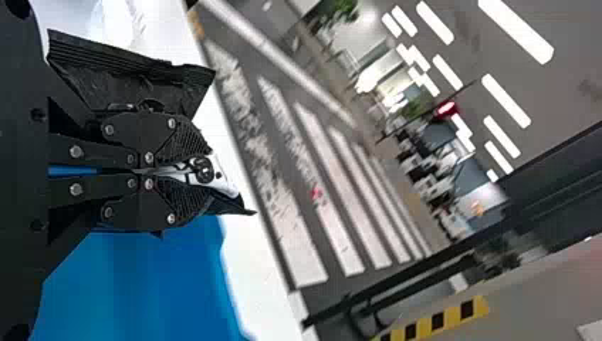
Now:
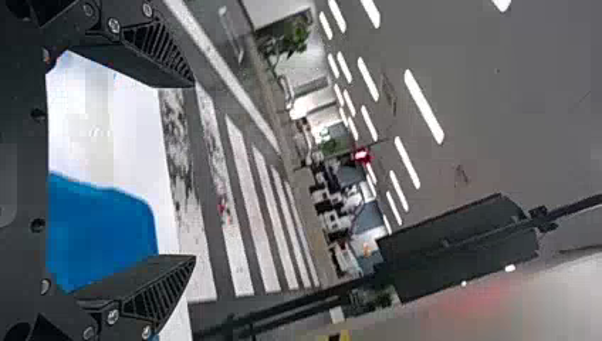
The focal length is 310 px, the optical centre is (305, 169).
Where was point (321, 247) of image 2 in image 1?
[424, 216]
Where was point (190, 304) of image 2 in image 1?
[302, 289]
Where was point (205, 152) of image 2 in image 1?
[282, 141]
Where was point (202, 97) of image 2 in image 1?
[267, 89]
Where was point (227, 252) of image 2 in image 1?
[328, 233]
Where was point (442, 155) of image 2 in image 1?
[552, 77]
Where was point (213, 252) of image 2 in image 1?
[314, 235]
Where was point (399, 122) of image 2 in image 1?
[485, 57]
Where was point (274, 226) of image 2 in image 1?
[370, 202]
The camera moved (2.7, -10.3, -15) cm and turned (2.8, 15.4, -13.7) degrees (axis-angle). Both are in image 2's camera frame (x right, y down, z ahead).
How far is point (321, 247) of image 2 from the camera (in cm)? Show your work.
In image 1: (424, 216)
Lens distortion: small
Corrected for the turn = (424, 216) rotated by (-2.8, -15.4, 13.7) degrees = (322, 244)
Parallax in y = 244 - 247 = -3 px, too small to triangulate
Depth: about 735.0 cm
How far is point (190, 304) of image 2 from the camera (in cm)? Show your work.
In image 1: (302, 289)
Lens distortion: small
Corrected for the turn = (302, 289) rotated by (-2.8, -15.4, 13.7) degrees = (183, 299)
Parallax in x = 183 - 190 = -7 px, too small to triangulate
Depth: about 185.9 cm
